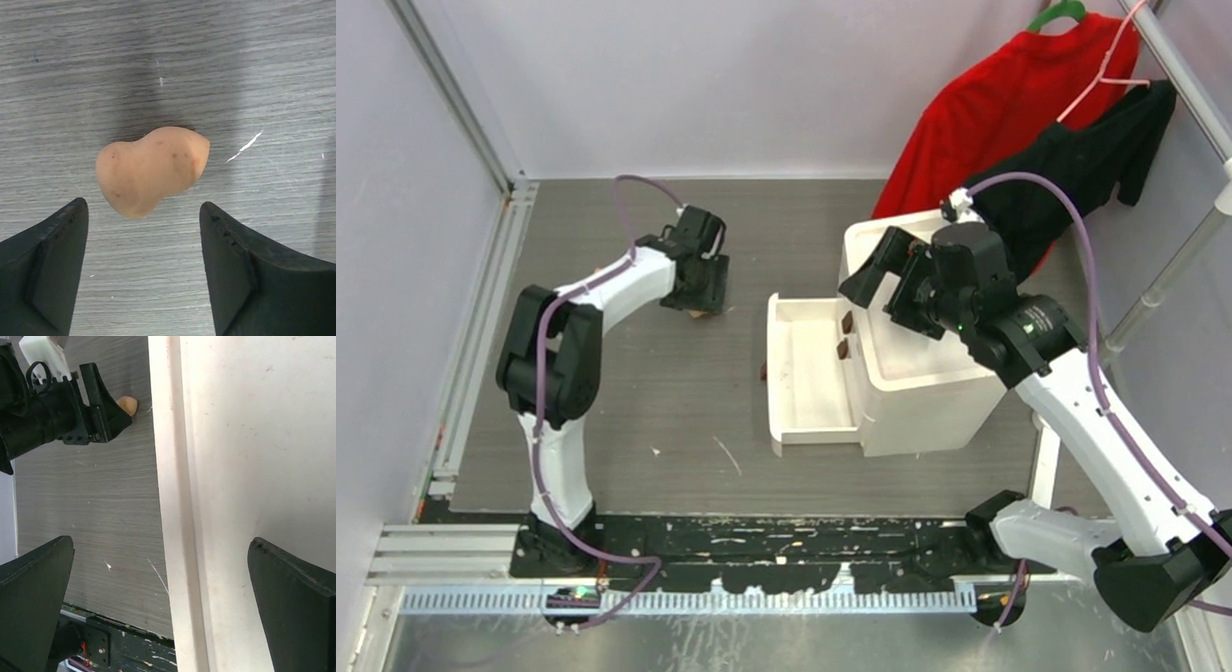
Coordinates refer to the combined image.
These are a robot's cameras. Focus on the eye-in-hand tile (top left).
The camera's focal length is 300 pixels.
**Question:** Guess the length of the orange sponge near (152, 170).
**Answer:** Approximately 5.2 cm

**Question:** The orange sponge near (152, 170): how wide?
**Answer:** Approximately 3.0 cm

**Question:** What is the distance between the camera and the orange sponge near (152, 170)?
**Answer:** Approximately 13.3 cm

